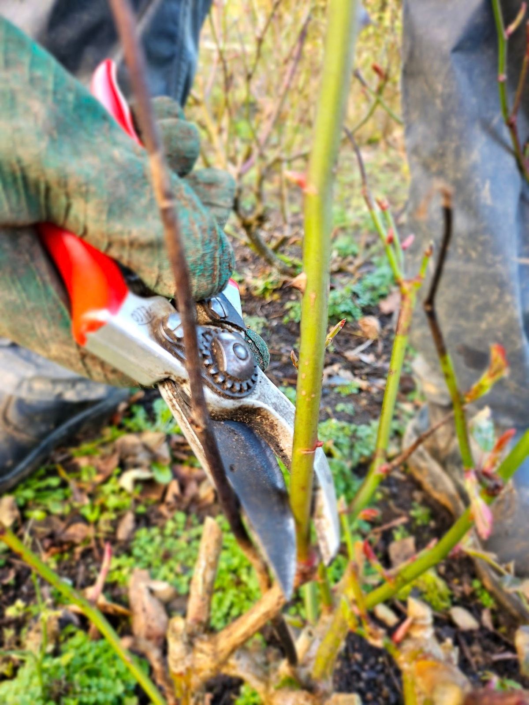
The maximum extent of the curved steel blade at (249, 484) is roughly 8.5 cm.
